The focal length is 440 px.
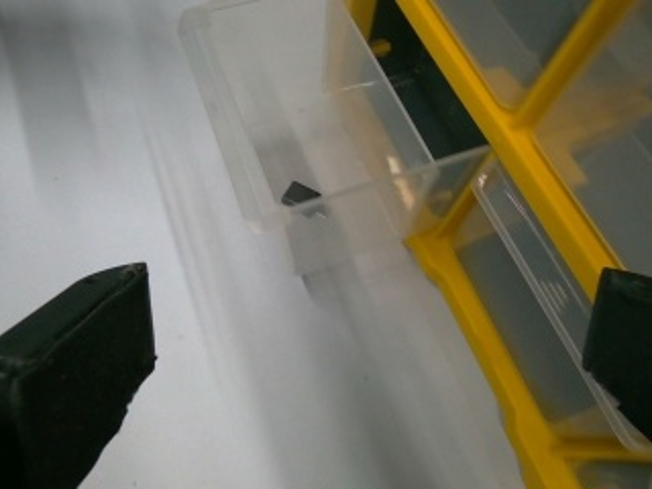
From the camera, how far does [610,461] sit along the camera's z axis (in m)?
0.183

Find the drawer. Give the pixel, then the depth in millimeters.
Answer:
(300, 131), 307 millimeters

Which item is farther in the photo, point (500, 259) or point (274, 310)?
point (274, 310)

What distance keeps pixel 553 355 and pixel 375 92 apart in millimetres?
146

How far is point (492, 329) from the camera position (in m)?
0.237

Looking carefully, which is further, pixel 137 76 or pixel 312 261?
pixel 137 76

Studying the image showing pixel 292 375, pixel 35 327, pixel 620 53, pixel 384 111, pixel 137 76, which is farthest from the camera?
pixel 137 76

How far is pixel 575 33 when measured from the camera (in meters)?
0.131

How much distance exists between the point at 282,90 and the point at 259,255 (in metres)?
0.100

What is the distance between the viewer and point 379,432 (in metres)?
0.233

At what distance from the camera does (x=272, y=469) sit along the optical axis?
0.730 feet

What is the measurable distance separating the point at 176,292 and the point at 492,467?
19.6 cm

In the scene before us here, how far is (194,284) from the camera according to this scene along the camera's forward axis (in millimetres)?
258

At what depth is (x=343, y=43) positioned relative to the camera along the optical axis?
0.231 meters

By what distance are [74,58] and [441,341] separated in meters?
0.321

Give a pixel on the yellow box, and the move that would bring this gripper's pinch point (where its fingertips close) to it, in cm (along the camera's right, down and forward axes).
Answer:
(492,253), offset (7.3, -0.2, 10.5)

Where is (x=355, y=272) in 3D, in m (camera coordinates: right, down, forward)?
(0.018, 0.017, 0.269)

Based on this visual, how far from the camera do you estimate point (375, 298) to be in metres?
0.263

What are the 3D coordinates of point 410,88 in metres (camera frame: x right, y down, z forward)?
(0.057, -0.104, 0.296)
